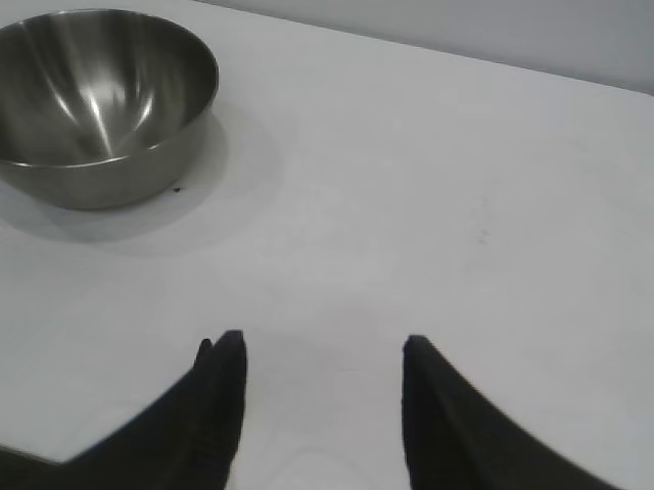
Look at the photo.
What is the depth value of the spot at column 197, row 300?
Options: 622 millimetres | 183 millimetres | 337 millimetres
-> 337 millimetres
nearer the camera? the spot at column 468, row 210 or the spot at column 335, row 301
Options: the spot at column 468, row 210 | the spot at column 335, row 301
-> the spot at column 335, row 301
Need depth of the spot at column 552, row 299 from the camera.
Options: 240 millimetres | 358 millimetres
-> 358 millimetres
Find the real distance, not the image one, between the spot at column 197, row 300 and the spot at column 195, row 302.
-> 2 millimetres
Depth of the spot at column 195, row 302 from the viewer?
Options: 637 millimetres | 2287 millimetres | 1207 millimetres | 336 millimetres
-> 336 millimetres
